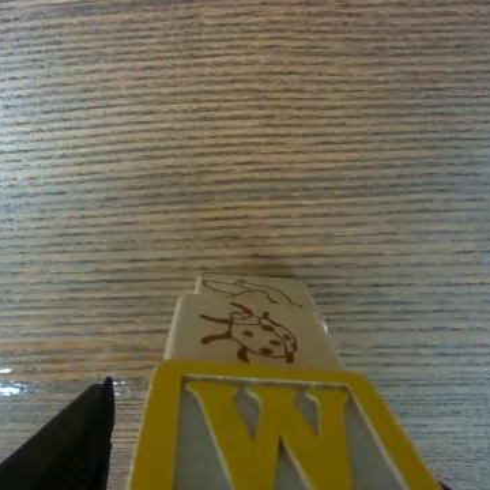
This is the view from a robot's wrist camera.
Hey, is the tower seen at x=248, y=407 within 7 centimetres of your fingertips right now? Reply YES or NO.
YES
